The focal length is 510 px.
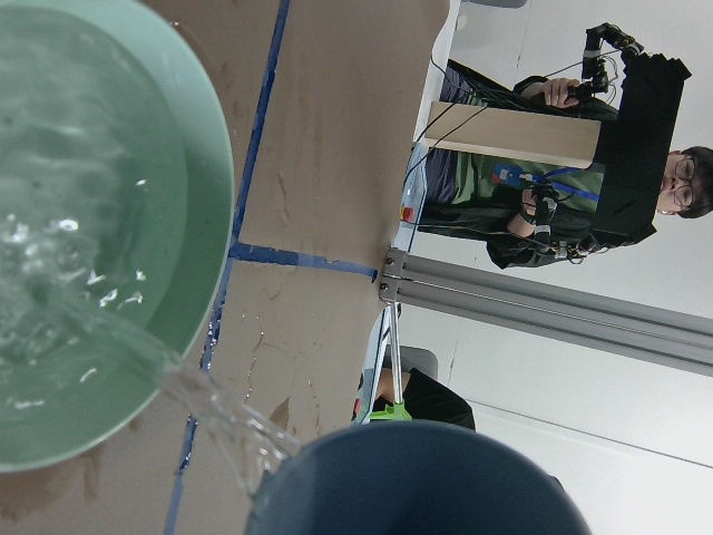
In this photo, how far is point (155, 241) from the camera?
0.187 m

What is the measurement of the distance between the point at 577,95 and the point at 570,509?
143.6cm

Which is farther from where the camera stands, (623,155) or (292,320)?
(623,155)

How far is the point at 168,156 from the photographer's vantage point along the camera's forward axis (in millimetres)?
178

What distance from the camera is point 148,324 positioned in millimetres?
181

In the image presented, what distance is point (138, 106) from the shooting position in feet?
0.541

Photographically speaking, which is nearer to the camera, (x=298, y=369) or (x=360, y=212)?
(x=298, y=369)

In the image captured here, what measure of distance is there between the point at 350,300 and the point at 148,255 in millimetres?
369

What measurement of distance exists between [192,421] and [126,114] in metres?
0.179

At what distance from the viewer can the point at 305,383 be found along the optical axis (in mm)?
462

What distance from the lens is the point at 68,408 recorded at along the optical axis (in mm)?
149

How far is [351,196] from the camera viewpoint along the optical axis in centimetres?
47.2

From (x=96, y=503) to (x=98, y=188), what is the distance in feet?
0.456

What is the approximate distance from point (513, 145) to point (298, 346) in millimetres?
988

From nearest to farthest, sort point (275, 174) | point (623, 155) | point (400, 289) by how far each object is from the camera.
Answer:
1. point (275, 174)
2. point (400, 289)
3. point (623, 155)

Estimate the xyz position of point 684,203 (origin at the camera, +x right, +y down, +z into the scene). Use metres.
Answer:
(0.931, -0.178, 1.464)

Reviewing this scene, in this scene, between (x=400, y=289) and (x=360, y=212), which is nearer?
(x=360, y=212)

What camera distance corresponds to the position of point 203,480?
1.022 ft

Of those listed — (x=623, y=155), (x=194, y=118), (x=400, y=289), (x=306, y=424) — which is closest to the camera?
(x=194, y=118)

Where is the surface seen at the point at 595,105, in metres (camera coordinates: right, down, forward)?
(0.632, -0.427, 1.369)

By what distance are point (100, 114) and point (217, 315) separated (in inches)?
5.82

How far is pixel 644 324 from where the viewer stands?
56.1 cm

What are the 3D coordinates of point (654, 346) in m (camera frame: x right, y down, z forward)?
(0.321, 0.087, 0.558)
